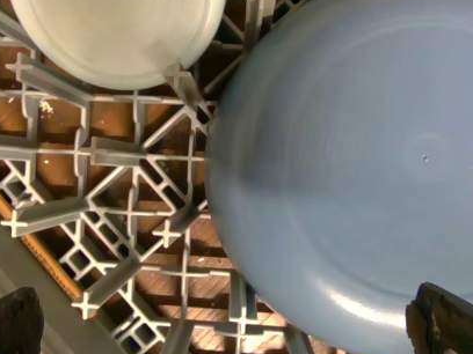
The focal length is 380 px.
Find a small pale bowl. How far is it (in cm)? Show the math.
Pixel: (118, 21)
Edge pixels: (27, 32), (215, 32)
Apparent span = 215 - 27 = 188 px
Real span ≈ 8.9 cm
Depth = focal length × real span / apparent span = 380 × 8.9 / 188 = 18.0 cm
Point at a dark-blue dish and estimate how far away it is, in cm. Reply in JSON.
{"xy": [408, 159], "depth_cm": 15.6}
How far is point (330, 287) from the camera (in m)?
0.16
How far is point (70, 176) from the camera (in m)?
0.27
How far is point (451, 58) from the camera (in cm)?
15.5
